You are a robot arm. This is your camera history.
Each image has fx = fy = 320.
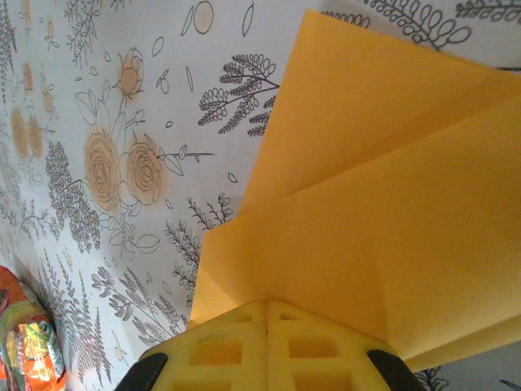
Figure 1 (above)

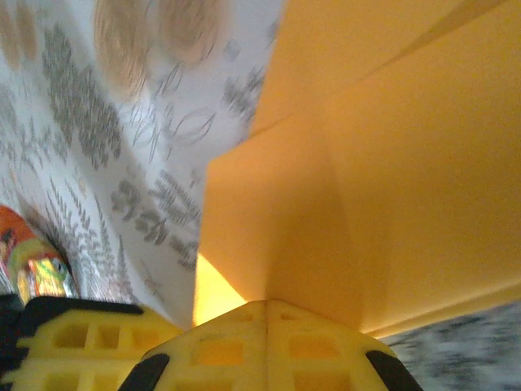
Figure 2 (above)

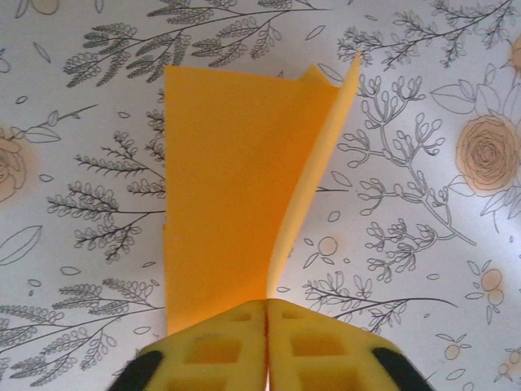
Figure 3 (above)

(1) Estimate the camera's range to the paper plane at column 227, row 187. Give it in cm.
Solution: Roughly 13.3 cm
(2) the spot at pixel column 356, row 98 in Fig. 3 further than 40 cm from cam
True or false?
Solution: False
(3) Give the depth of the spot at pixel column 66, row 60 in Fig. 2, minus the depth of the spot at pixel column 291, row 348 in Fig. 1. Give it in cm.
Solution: 7.9 cm
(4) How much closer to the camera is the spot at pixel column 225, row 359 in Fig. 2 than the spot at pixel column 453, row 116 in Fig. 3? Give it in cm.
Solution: 8.5 cm
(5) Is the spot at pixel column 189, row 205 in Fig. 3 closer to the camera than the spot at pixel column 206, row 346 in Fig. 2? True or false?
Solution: False
